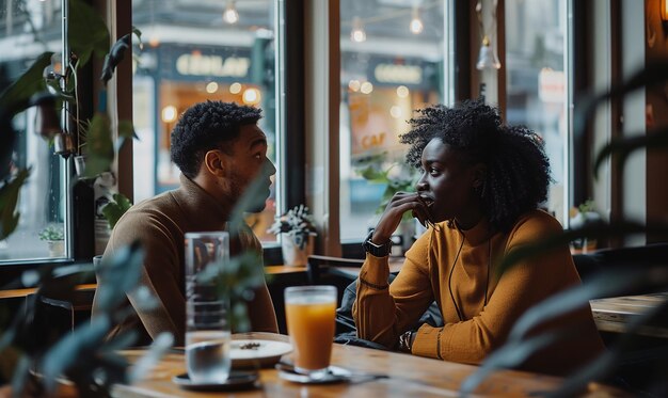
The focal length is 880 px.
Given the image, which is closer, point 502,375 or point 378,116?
point 502,375

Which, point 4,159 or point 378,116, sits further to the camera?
point 378,116

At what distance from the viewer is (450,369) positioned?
1.76 meters

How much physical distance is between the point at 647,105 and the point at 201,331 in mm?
5221

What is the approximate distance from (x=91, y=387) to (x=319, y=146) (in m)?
3.87

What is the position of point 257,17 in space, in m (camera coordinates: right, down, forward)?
(-0.42, -0.99, 4.82)

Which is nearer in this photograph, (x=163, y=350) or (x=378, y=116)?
(x=163, y=350)

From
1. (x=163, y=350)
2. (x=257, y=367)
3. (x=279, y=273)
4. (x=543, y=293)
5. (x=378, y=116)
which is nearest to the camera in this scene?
(x=163, y=350)

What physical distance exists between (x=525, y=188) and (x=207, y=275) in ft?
4.87

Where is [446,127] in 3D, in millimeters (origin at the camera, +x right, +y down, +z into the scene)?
(334, -212, 2611)

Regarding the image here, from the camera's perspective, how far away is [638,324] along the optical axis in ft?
2.20

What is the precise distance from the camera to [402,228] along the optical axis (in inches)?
197

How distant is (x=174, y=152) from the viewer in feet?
9.23

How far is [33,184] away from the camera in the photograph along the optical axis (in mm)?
3922

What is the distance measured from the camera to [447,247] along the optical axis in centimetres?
261

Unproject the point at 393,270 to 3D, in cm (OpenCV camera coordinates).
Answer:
(26, 32, 389)

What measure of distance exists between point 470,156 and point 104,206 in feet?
5.89

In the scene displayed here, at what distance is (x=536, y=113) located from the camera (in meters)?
6.04

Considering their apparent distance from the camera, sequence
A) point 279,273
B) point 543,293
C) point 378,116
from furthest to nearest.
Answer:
point 378,116 > point 279,273 > point 543,293

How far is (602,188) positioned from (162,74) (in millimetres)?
3233

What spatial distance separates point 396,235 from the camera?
4973mm

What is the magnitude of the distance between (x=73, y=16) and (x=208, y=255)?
1.60 ft

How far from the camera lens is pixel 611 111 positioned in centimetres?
605
